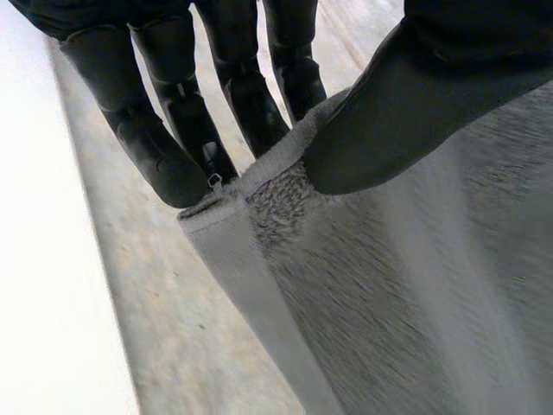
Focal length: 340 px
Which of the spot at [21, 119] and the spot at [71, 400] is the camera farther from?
the spot at [21, 119]

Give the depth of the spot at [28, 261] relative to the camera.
47.8 cm

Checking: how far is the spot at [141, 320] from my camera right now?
51.4 cm

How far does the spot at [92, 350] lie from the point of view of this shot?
47.6 cm

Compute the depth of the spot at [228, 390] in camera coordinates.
49.3 cm

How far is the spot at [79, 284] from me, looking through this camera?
49.8 cm

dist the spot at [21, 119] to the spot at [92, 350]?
38.2 cm

